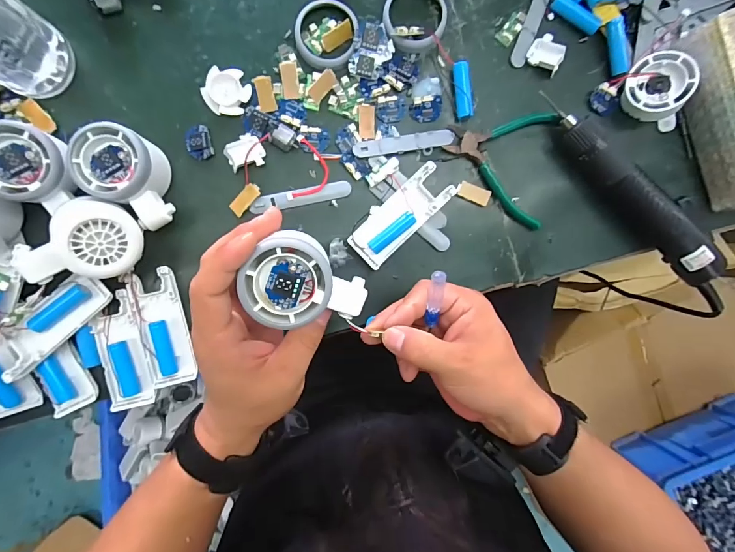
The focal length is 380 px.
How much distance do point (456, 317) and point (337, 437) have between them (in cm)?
18.5

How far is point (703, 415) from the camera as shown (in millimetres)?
737

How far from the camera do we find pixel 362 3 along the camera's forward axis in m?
0.349

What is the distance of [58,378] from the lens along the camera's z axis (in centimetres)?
33.3

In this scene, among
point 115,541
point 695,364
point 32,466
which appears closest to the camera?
point 115,541

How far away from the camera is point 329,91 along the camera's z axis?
0.347 metres

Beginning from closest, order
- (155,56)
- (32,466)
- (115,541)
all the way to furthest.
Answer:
1. (115,541)
2. (155,56)
3. (32,466)

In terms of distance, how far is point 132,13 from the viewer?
0.331 metres

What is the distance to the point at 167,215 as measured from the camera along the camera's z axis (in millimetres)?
318

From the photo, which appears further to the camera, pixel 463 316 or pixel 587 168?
pixel 587 168

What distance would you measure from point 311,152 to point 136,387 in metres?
0.267

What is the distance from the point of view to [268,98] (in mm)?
343

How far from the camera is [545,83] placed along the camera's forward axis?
1.197 feet

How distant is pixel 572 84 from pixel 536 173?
92 mm

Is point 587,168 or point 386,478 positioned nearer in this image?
point 386,478

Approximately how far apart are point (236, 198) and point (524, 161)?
0.920 ft

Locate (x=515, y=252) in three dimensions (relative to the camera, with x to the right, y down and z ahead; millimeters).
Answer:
(146, -23, 372)

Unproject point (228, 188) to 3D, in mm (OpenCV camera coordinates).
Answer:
(-130, -81, 351)

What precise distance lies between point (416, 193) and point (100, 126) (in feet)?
0.858

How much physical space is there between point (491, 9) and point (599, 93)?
13.1 cm

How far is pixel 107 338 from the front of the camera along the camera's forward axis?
0.333 metres

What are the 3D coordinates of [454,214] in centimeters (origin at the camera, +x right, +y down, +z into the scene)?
(8.4, -5.9, 36.3)

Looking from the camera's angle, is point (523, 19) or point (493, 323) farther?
point (523, 19)
